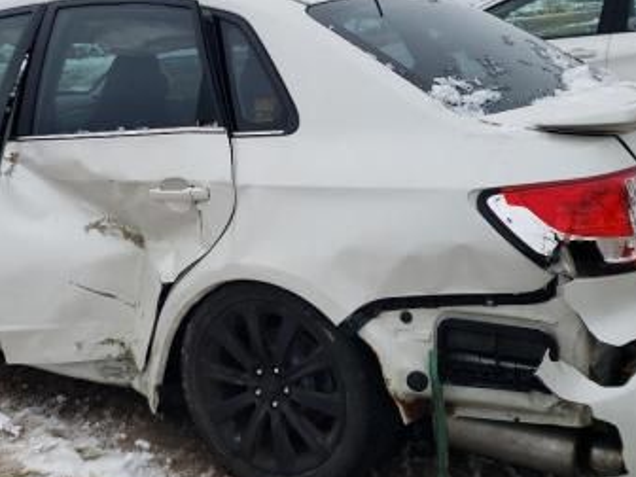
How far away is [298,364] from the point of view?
9.05ft

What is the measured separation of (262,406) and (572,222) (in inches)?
43.7

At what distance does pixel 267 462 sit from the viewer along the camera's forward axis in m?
2.92

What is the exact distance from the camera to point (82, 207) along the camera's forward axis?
10.3ft

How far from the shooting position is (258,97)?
2.87m

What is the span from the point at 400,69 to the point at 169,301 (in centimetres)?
102

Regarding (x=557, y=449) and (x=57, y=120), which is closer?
(x=557, y=449)

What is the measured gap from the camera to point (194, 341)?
115 inches

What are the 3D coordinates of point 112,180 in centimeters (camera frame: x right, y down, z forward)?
(-69, -19, 306)

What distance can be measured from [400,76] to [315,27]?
1.10 ft

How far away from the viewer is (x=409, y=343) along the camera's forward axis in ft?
8.25

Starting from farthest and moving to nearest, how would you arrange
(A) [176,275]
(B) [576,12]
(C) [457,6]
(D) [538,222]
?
(B) [576,12] > (C) [457,6] > (A) [176,275] > (D) [538,222]

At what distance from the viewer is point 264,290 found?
2744 millimetres

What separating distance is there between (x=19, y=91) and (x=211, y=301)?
1180mm

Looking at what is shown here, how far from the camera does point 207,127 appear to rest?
293cm

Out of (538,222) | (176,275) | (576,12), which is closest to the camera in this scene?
(538,222)

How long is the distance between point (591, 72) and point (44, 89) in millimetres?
1978

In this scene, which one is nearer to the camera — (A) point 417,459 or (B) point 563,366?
(B) point 563,366

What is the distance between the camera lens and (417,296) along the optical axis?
8.16ft

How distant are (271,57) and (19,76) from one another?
3.63 ft

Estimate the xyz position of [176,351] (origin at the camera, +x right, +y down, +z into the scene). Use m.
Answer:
(-0.47, 0.38, 3.04)

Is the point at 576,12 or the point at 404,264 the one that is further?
the point at 576,12

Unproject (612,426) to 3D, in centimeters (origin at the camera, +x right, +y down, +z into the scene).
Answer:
(74, 47, 238)
